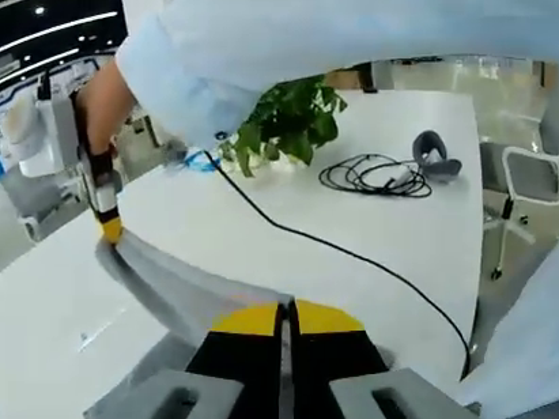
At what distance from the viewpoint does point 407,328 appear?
383mm

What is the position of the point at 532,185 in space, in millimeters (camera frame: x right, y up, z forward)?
(1136, 62, 928)

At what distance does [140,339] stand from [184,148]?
0.847 m

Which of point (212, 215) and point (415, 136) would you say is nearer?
point (212, 215)

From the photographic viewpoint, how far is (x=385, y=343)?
1.224ft

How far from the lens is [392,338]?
1.235ft

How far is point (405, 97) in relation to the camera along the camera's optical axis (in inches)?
55.46

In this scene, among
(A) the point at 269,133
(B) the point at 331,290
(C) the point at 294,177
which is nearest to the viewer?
(B) the point at 331,290

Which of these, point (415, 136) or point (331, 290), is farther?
point (415, 136)

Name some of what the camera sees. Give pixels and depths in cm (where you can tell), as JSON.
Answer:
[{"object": "black cable coil", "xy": [381, 173]}, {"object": "green plant", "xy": [287, 119], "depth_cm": 74.0}, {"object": "office chair", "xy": [536, 188], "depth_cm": 90.5}, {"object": "towel", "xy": [181, 283]}]

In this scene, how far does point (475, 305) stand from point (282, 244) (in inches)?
15.88

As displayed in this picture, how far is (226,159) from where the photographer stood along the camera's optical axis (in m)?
0.881

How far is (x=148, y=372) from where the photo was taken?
0.382 m

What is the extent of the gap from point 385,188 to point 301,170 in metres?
0.286

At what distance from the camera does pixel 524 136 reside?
1.151 m

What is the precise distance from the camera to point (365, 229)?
599mm

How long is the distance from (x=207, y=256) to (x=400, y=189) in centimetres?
49.2

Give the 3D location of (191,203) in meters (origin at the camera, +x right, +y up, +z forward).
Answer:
(-0.267, 0.014, 0.846)
